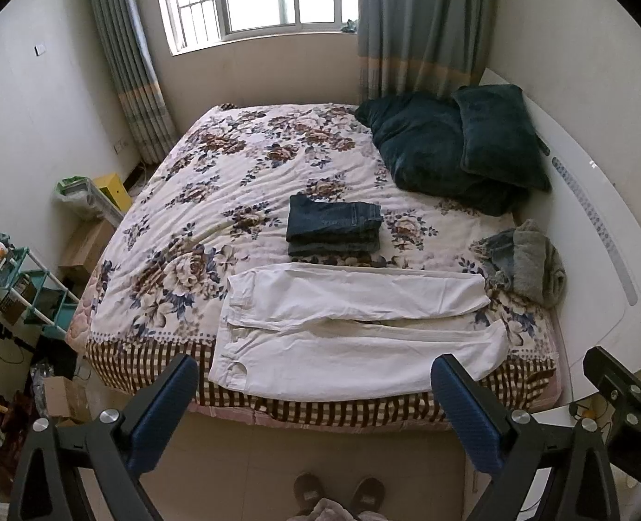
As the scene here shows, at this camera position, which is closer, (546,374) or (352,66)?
(546,374)

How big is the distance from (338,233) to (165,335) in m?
0.646

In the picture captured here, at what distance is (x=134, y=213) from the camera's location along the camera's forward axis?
121.5cm

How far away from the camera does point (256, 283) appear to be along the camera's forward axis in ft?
2.773

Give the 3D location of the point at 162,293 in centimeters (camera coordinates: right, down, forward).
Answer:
(-54.8, 11.0, 87.6)

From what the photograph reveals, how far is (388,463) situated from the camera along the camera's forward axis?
0.920 m

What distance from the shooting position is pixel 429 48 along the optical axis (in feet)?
4.826

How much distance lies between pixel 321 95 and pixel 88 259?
6.829 feet

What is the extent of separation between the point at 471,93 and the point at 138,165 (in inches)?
114.19

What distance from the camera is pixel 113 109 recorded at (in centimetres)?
181.9

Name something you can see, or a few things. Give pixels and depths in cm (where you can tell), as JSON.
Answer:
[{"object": "shelf rack", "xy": [28, 286]}, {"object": "floral bed", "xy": [236, 188], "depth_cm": 125.4}]

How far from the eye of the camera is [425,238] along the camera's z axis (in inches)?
41.61

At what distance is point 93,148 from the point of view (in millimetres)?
1715

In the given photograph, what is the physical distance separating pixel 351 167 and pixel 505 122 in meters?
0.807

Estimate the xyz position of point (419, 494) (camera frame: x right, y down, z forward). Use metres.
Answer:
(0.413, 0.949, 0.816)

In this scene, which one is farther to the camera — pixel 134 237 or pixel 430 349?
pixel 134 237

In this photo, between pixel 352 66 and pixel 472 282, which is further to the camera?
pixel 352 66

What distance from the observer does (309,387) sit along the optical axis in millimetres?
641
